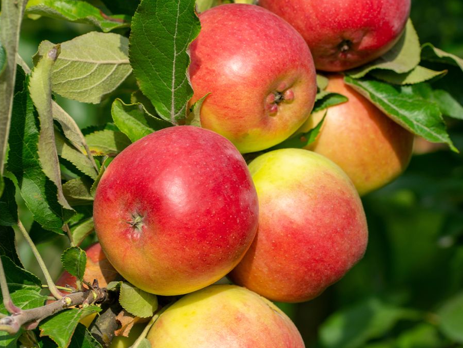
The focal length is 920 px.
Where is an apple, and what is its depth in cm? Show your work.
Location: (176, 209)
Opposite edges: (129, 280), (224, 138)
Span in the image = sqrt((224 - 129)^2 + (280 - 138)^2) = 171 px
Actual span: about 7.5 cm
Distance from the camera = focal length * actual span / span in the image = 920 * 7.5 / 171 = 40.4 cm
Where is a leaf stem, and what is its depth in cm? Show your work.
Location: (40, 262)
Opposite edges: (19, 218), (59, 298)
Span in the image = sqrt((59 - 19)^2 + (298 - 218)^2) = 89 px
Actual span: about 4.0 cm
Distance from the camera = focal length * actual span / span in the image = 920 * 4.0 / 89 = 41.3 cm
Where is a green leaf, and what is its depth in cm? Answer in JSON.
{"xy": [166, 40], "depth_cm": 42.5}
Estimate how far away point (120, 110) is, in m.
0.438
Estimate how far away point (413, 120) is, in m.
0.483
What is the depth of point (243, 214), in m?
0.411
